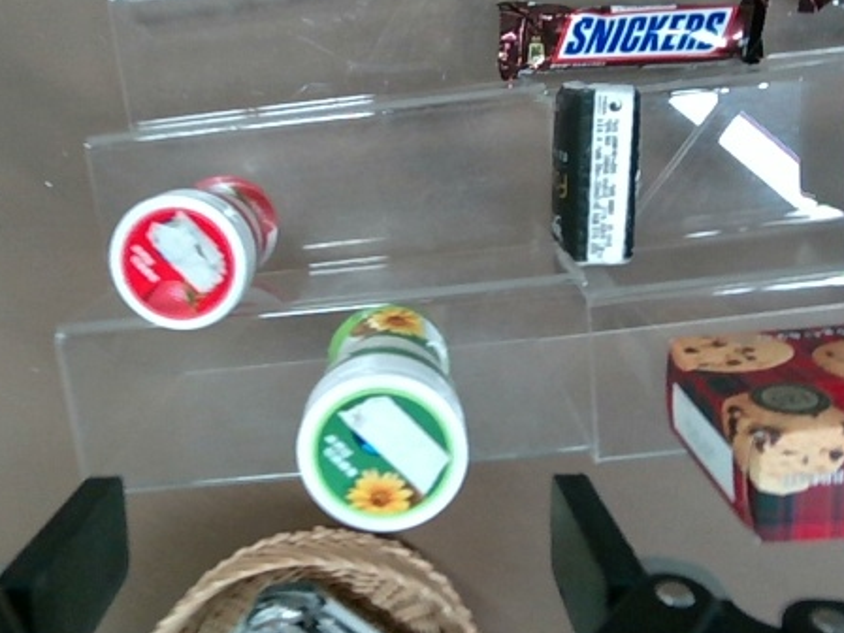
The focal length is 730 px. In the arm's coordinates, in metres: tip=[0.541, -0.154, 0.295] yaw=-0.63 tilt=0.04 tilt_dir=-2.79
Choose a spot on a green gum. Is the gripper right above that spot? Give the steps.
Green gum: pixel (383, 439)
Where the gripper would land: (364, 355)
Gap right in the picture ≈ 0.005 m
Gap up in the picture ≈ -0.024 m
Picture right, in the arm's axes = (cos(yaw), sin(yaw)) = (cos(-0.63), sin(-0.63)) = (0.808, -0.589)
Picture up, in the arm's axes = (-sin(yaw), cos(yaw)) = (0.589, 0.808)
Move = gap right × picture right + gap up × picture up = 0.005 × (0.808, -0.589) + (-0.024) × (0.589, 0.808) = (-0.010, -0.022) m
Goal = tip + move = (0.541, -0.154) + (-0.010, -0.022) = (0.531, -0.176) m
Distance to move = √((-0.010)² + (-0.022)²) = 0.024 m
Lined up (within 0.02 m)? 0.024 ≥ 0.02, so no
